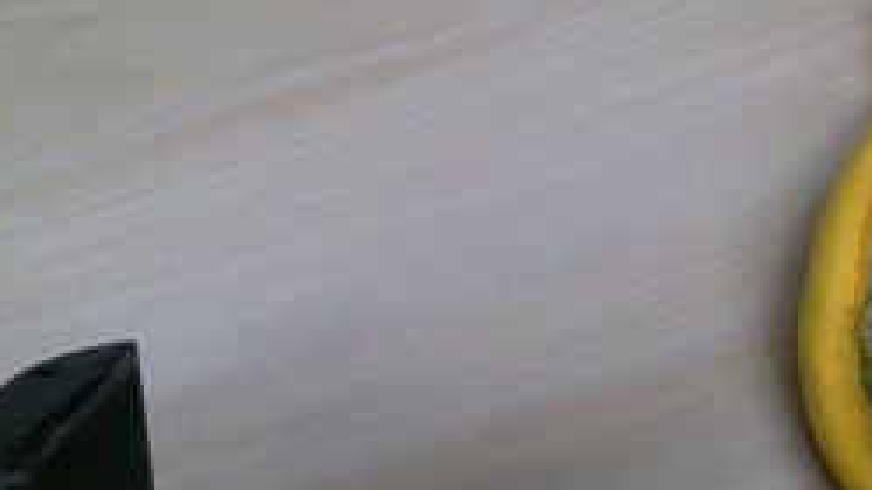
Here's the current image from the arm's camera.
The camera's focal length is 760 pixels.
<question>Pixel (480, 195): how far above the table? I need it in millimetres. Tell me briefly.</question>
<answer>Its height is 0 mm.</answer>
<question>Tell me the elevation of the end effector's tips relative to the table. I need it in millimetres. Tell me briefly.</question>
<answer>The drop is 42 mm.</answer>
